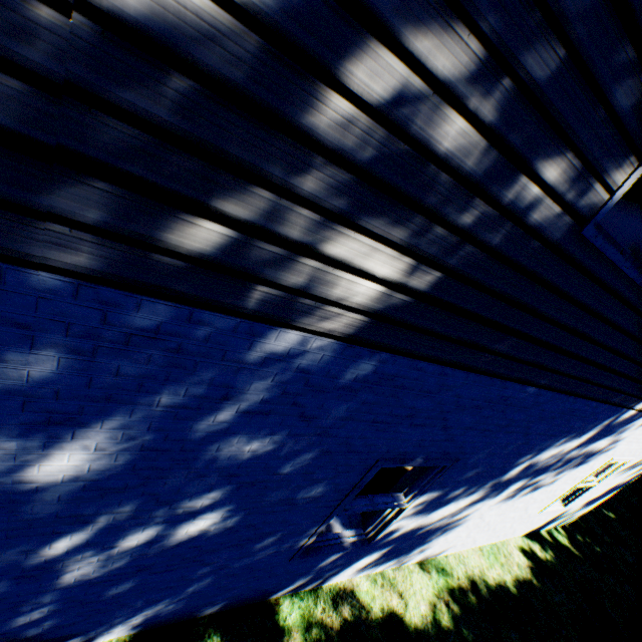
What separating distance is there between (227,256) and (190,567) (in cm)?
261

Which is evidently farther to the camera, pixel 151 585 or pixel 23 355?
pixel 151 585

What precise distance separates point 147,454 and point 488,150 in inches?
79.5

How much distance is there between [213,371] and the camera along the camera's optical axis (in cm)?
141

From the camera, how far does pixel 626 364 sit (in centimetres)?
294

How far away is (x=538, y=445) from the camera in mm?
3492

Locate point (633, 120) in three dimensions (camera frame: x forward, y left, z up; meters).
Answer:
(1.35, -1.32, 0.84)

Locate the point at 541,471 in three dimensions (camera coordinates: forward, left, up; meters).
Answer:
(4.16, -2.85, -1.96)

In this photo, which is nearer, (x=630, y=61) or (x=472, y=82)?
(x=472, y=82)

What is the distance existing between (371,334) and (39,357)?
1.33 m

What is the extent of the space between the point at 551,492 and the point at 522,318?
477cm

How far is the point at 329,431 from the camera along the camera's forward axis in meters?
2.00

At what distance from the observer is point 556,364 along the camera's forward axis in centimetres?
247

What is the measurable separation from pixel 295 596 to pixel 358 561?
82 cm

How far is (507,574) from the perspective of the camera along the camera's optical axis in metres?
5.52

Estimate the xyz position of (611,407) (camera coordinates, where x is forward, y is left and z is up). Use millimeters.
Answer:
(3539, -3202, -957)

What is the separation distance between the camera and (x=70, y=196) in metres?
0.89

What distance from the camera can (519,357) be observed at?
2.22 metres

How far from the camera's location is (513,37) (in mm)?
1014

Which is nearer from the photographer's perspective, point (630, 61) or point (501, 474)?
point (630, 61)

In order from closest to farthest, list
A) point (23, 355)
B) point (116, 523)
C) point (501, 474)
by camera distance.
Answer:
point (23, 355), point (116, 523), point (501, 474)

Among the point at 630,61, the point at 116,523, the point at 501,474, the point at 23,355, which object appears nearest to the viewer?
the point at 23,355

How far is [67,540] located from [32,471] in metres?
0.68
